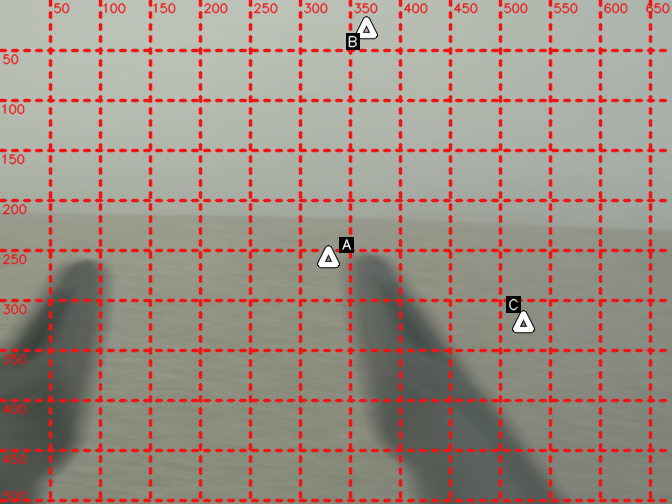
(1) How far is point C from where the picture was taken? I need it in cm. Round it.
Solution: 38
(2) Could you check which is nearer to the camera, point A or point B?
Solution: point A
